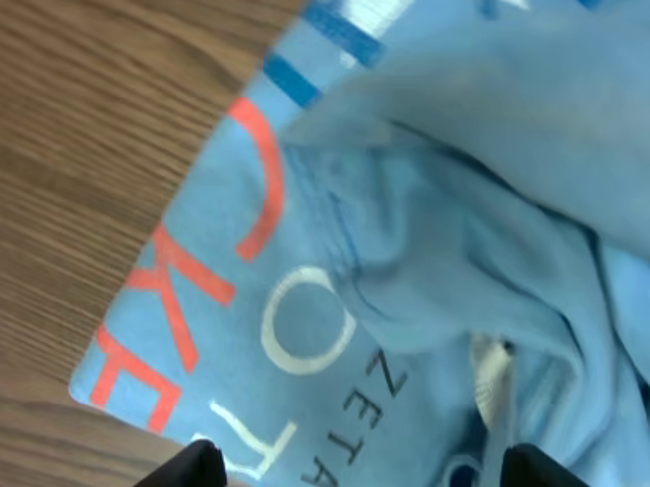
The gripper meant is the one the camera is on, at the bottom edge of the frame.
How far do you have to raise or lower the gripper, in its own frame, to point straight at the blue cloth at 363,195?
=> up: 1.0 in
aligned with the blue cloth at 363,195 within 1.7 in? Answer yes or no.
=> yes
